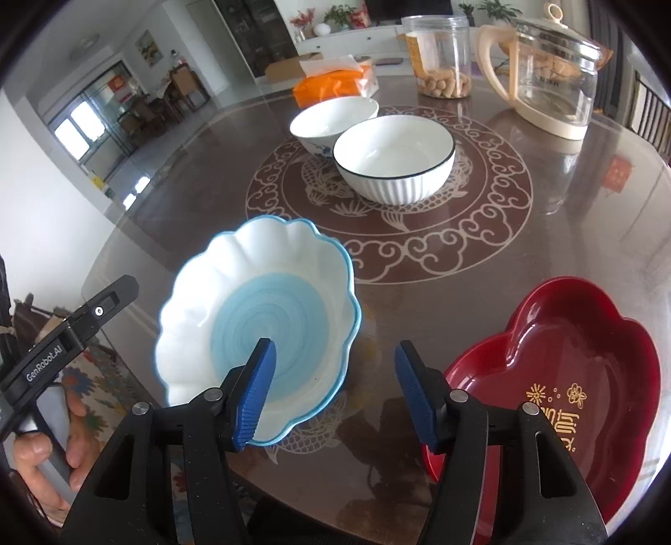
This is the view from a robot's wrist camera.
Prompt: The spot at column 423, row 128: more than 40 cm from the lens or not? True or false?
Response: False.

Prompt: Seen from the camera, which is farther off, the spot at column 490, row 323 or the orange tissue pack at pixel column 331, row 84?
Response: The orange tissue pack at pixel column 331, row 84.

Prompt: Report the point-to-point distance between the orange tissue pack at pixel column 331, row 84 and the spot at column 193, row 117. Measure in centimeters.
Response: 401.2 cm.

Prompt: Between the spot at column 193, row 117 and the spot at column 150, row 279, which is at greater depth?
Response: The spot at column 193, row 117.

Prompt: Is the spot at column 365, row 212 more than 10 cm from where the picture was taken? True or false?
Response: True.

